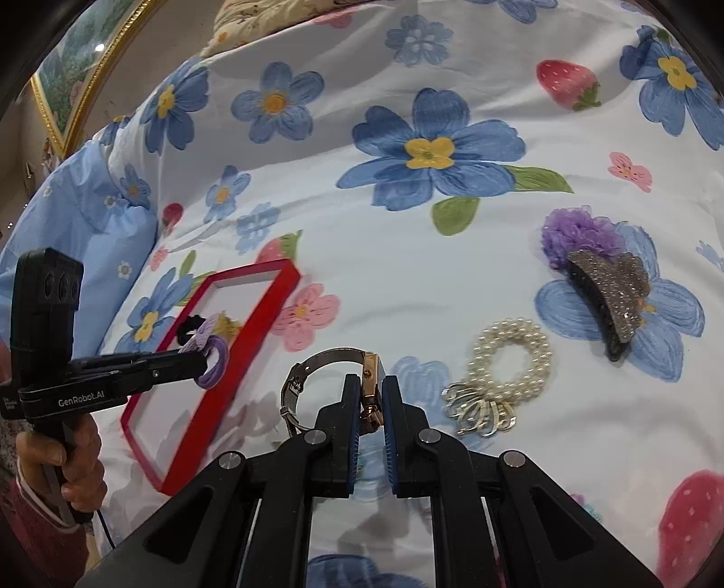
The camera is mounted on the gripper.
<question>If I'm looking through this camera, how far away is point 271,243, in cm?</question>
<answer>39.0cm.</answer>
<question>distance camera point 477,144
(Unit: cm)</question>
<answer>33.2cm.</answer>
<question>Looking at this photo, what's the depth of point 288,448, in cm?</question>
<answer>7.2cm.</answer>
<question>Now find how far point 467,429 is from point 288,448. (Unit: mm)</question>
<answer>123mm.</answer>
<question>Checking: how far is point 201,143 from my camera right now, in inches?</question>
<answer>17.2in.</answer>
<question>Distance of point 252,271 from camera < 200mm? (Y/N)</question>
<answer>N.</answer>
